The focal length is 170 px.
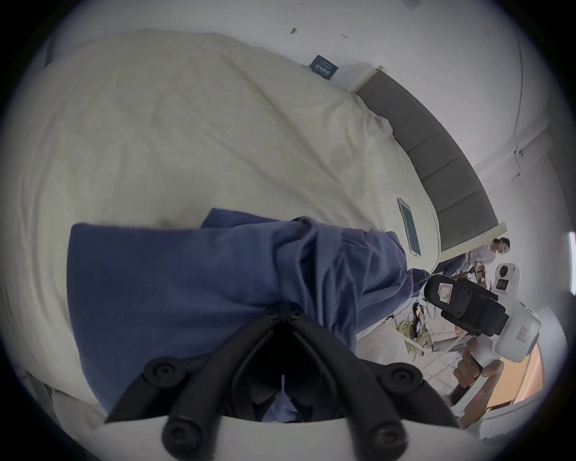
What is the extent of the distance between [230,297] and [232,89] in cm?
32.0

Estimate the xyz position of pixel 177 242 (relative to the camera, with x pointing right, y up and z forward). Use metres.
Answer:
(-0.079, -0.009, 0.107)

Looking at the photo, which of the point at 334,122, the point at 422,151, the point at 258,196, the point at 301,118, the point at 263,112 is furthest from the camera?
the point at 422,151

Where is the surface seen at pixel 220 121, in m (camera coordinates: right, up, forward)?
(-0.089, 0.143, 0.186)

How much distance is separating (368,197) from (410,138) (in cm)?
67.3

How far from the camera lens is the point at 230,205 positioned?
157mm

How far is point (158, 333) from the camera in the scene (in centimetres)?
8.3

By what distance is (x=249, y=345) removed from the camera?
6.5 cm

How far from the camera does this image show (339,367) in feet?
0.161

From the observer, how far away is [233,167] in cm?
17.4

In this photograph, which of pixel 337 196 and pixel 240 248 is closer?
pixel 240 248

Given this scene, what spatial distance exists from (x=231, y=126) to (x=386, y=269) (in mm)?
265

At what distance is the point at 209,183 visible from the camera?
0.502 feet

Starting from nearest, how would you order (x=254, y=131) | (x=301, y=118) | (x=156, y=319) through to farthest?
(x=156, y=319) < (x=254, y=131) < (x=301, y=118)

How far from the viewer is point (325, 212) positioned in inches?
8.75

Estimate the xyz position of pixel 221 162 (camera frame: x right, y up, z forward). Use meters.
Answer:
(-0.072, 0.073, 0.168)

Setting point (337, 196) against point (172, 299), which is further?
point (337, 196)

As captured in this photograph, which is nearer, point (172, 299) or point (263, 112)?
point (172, 299)

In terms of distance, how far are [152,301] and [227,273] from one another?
0.060m

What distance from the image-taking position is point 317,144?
281 millimetres

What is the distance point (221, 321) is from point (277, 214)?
0.389ft

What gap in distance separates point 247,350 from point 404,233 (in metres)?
0.430

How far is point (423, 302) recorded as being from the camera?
131.0cm
